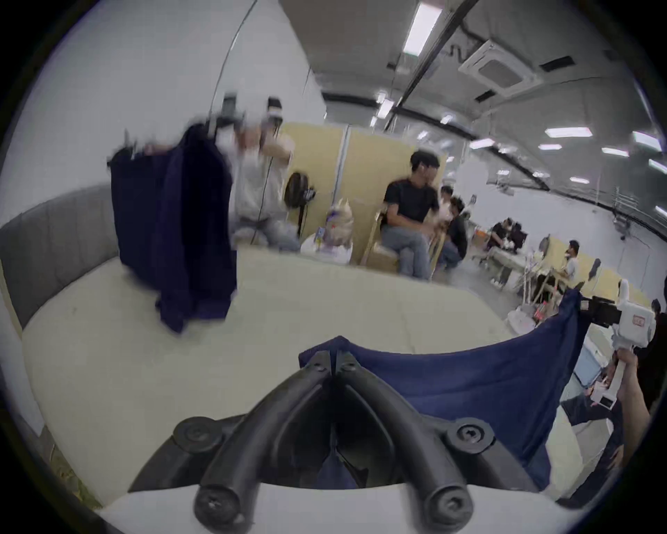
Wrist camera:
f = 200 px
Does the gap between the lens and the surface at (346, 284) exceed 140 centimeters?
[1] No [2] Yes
[1]

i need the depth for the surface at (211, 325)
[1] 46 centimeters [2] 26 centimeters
[1]

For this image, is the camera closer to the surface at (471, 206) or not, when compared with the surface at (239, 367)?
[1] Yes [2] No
[2]

